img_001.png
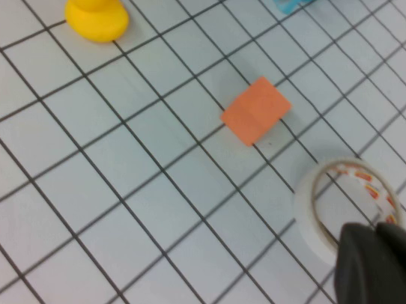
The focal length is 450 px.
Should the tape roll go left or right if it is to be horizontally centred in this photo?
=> left
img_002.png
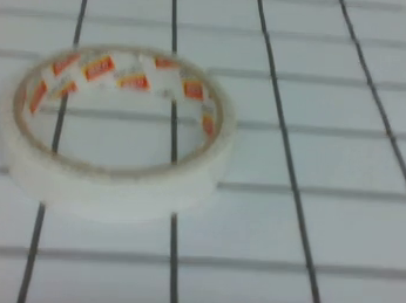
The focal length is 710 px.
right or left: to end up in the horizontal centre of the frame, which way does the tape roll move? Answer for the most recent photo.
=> right
